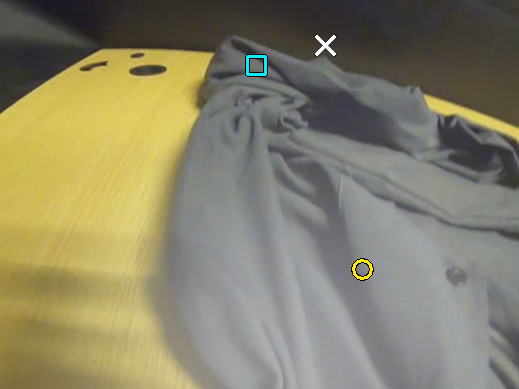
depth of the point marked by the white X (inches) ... 21.9
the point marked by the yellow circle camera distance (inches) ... 7.3
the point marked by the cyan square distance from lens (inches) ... 14.2
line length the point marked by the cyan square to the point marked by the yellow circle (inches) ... 10.7
